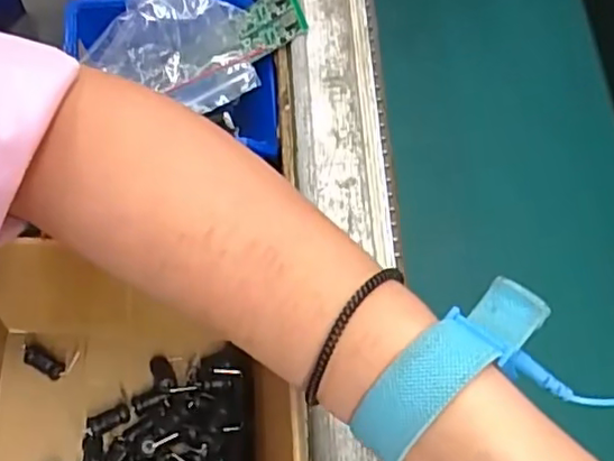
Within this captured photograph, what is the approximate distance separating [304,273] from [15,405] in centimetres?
21.5

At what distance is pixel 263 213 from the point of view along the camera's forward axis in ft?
0.780

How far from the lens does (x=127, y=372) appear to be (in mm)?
376

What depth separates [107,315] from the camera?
0.321 metres

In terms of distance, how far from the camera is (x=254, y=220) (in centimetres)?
23.6

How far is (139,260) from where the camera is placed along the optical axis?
0.791ft

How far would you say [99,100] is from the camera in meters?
0.249

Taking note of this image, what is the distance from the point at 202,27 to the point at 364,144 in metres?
0.128

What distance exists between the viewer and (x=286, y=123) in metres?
0.410

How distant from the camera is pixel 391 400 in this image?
21.7 cm

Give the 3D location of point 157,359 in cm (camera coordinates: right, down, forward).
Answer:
(-8.7, 7.4, 38.3)

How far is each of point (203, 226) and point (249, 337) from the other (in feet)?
0.139

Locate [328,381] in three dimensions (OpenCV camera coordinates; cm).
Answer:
(0.6, 5.1, 23.1)

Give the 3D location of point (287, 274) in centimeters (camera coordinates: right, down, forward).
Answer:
(-0.7, 1.5, 22.9)

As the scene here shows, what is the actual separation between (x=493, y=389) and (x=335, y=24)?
0.929 feet

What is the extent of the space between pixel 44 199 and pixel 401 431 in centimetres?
15.0

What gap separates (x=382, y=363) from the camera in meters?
0.218
